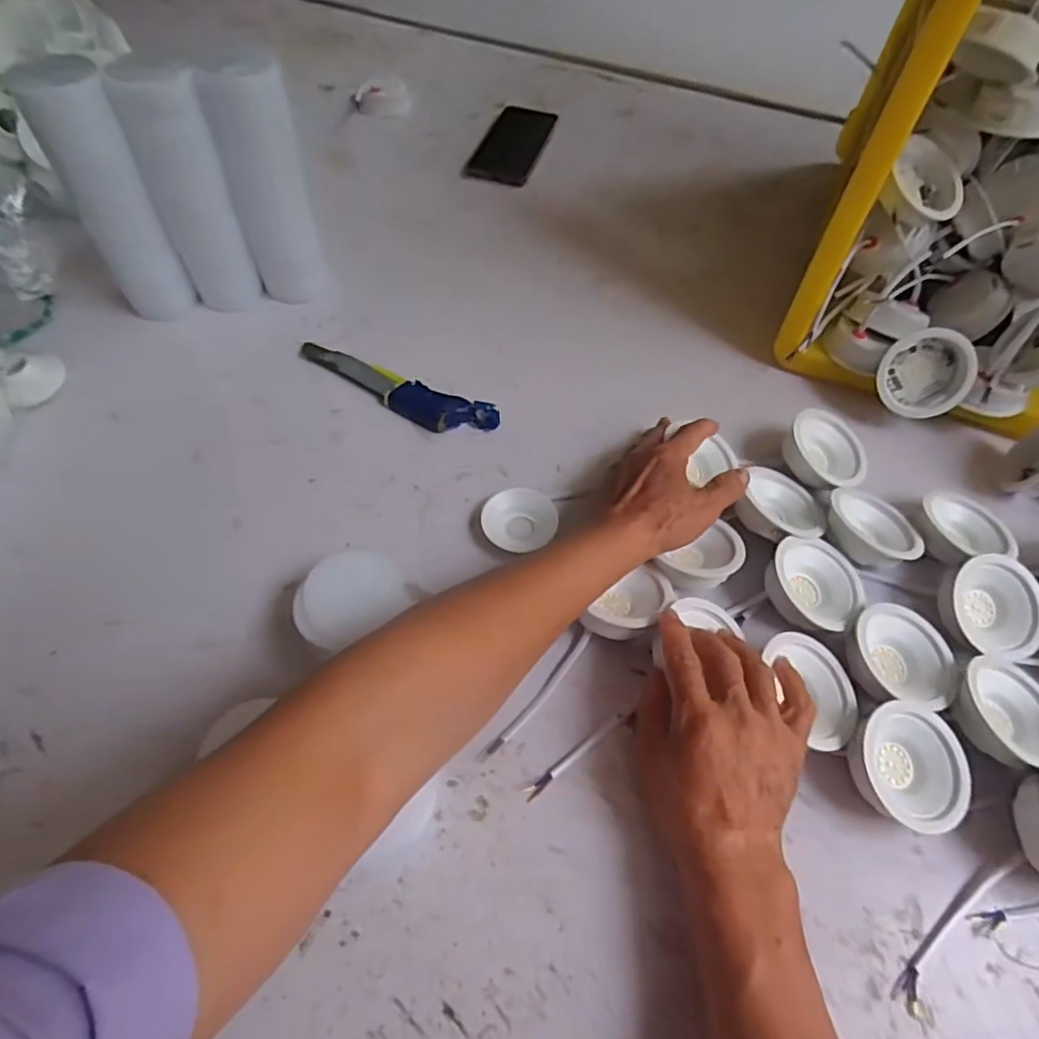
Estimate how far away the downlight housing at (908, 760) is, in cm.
37.2
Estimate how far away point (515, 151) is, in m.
0.779
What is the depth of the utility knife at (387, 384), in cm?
54.2
